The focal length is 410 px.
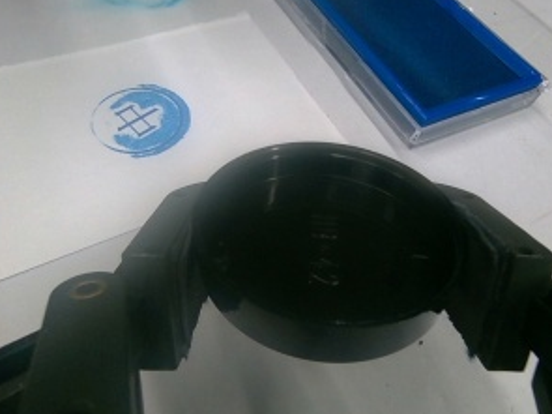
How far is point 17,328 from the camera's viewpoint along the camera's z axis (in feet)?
0.430

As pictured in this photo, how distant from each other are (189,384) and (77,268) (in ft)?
0.185

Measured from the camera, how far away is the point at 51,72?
19.1cm

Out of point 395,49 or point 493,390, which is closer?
point 493,390

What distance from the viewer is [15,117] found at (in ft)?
0.576

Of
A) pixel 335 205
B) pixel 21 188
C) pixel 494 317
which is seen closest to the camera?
pixel 494 317

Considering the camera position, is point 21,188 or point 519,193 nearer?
point 21,188

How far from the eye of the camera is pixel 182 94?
0.193 m

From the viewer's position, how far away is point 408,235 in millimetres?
84

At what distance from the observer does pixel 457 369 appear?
138mm

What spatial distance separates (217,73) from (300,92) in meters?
0.042

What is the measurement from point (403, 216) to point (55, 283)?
4.64 inches

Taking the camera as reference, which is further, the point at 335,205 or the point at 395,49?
the point at 395,49

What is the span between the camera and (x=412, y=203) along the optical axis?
8.6 centimetres

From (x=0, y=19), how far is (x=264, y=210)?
0.670ft

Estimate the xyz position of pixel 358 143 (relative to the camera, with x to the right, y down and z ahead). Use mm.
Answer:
(38, -30, 188)

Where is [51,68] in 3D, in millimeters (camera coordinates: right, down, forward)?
(-106, -65, 193)

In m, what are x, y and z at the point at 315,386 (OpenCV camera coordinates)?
(0.013, 0.058, 0.131)

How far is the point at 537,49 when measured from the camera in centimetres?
24.7

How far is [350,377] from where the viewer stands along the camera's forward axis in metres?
0.133

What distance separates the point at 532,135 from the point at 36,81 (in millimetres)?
244

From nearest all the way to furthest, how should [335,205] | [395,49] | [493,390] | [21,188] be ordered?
[335,205] → [493,390] → [21,188] → [395,49]
